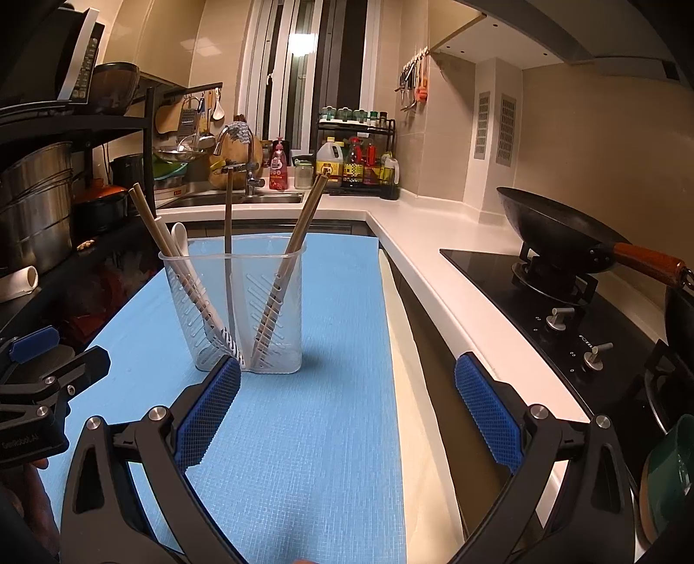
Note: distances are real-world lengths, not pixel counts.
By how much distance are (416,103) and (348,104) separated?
1.732ft

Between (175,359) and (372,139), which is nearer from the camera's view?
(175,359)

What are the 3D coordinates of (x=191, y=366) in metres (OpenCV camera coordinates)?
(-0.200, 0.106, 0.291)

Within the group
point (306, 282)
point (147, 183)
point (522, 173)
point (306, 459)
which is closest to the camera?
point (306, 459)

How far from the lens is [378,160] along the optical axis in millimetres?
1265

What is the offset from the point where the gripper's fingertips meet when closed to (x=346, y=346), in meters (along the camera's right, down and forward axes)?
(-0.001, 0.049, 0.226)

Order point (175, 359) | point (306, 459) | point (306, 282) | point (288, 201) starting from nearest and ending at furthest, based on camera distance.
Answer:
point (306, 459) → point (175, 359) → point (306, 282) → point (288, 201)

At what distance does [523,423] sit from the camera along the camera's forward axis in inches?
2.40

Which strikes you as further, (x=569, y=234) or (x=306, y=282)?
(x=306, y=282)

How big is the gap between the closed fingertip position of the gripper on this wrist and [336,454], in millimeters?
149

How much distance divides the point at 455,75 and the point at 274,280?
43.98 inches

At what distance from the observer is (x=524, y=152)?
771 mm

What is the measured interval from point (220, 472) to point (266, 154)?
1.42m

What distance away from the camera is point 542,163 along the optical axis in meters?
0.69

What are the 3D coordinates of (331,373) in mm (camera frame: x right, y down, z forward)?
(-18, 108, 309)

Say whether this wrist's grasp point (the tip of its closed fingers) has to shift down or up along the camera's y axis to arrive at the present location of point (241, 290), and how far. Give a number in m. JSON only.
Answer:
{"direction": "up", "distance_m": 0.030}

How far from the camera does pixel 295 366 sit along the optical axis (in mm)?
304

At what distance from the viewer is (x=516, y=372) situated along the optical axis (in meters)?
0.24

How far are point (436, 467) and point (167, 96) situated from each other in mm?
1883

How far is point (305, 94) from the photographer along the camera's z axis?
122.9 cm

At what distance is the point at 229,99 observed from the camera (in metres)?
1.10

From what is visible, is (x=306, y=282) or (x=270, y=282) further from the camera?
(x=306, y=282)

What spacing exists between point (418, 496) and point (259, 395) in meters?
0.20

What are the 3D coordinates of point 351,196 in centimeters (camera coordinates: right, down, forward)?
(2.3, -40.3, 118.7)

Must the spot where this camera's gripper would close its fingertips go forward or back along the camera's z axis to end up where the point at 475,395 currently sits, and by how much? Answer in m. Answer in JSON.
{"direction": "back", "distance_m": 0.041}

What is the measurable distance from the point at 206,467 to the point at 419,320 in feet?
1.25

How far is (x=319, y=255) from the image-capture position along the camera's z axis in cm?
61.8
